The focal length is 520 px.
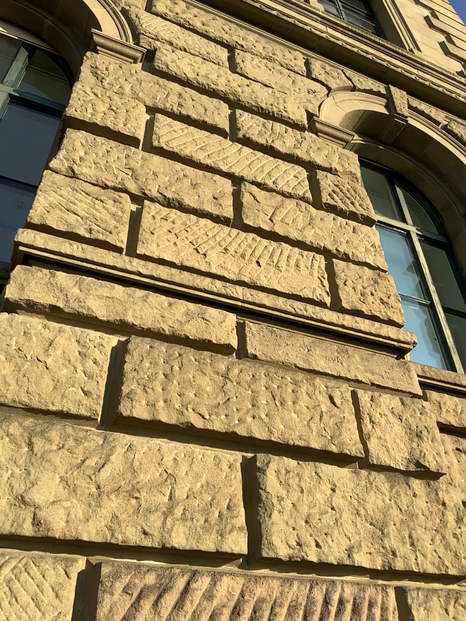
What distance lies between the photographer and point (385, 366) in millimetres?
3152

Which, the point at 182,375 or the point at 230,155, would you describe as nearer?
the point at 182,375

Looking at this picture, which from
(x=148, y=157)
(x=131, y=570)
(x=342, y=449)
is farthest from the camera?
(x=148, y=157)

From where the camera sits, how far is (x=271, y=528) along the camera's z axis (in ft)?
7.03

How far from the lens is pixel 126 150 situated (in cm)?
338

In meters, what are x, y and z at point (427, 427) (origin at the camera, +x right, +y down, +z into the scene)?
(1.10, 0.69, 2.91)

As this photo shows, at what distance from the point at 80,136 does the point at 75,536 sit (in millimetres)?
2414

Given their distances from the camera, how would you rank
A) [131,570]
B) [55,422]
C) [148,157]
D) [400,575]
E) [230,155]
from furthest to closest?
[230,155], [148,157], [400,575], [55,422], [131,570]

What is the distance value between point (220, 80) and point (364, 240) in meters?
1.95

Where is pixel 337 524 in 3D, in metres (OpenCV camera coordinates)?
(0.47, 0.97, 2.29)

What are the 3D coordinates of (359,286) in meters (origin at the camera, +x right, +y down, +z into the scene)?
(0.84, -0.12, 3.43)

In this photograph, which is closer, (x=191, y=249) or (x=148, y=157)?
(x=191, y=249)

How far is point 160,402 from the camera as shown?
232 centimetres

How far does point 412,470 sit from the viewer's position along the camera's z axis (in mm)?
2701

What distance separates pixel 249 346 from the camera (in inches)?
111

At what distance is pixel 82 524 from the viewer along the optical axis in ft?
6.16

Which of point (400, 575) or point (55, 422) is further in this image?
point (400, 575)

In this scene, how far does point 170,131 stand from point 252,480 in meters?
2.53

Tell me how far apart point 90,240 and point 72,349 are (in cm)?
69

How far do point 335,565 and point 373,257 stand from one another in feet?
7.00

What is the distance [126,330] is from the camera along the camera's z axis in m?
2.53

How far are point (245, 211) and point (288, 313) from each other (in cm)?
84

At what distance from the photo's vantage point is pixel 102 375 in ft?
7.60
